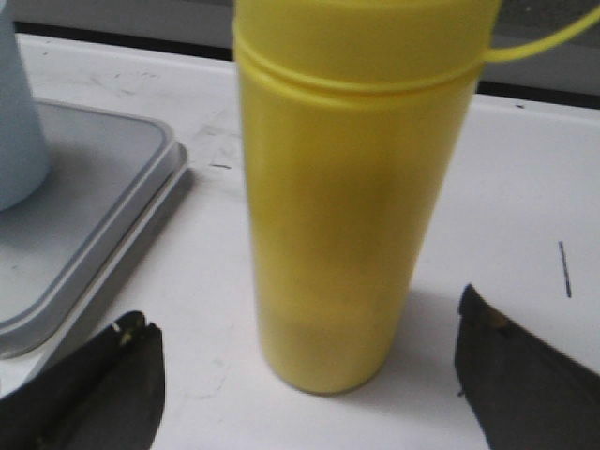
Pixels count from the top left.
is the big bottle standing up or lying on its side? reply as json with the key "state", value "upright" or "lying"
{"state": "upright"}

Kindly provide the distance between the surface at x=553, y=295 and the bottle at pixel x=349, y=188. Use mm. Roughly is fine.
About 173 millimetres.

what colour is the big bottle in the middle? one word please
yellow

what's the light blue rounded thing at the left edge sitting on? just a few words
on a grey tray

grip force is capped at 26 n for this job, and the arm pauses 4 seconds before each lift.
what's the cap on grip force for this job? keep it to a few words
26 n

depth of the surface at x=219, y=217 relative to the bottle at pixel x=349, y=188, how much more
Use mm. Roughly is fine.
About 154 millimetres.

